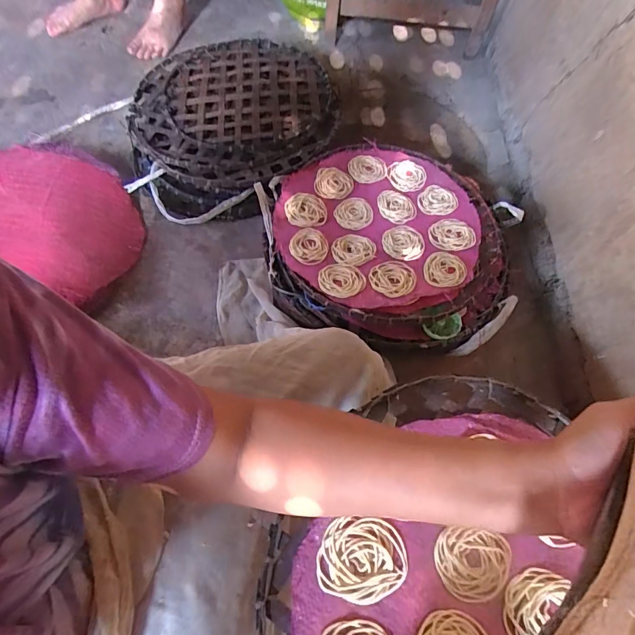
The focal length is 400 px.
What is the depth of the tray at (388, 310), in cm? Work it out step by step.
Edge pixels: (266, 247), (505, 247)
Physical span ≈ 41.9 cm
Span in pixels = 505 − 266 = 239 px
Distance = focal length × physical span ÷ span in pixels = 400 × 41.9 ÷ 239 = 70.1 cm
